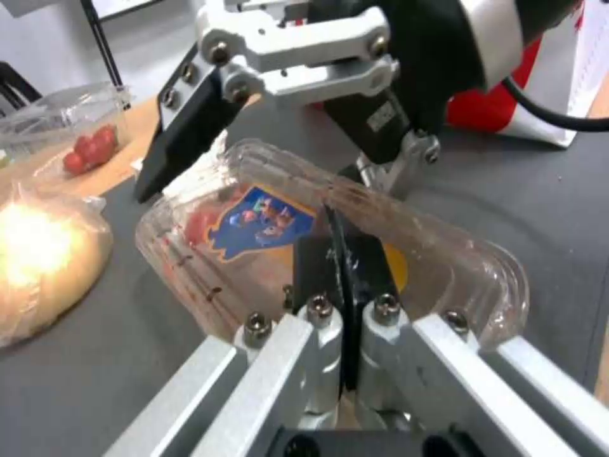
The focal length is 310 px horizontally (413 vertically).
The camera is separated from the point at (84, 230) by 0.223 meters.
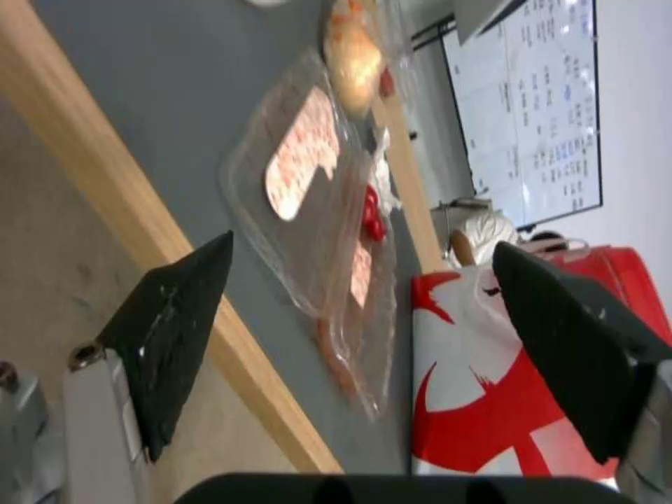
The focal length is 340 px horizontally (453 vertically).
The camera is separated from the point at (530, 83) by 2.623 meters.
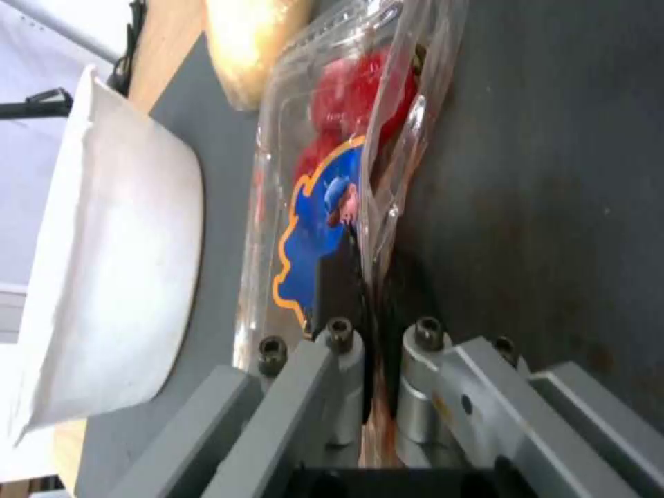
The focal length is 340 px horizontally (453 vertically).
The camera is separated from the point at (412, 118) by 0.135 meters.
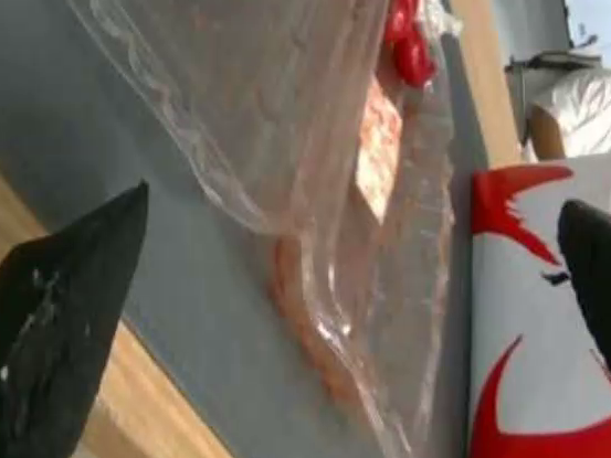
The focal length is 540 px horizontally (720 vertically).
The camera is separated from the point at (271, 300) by 0.186 meters.
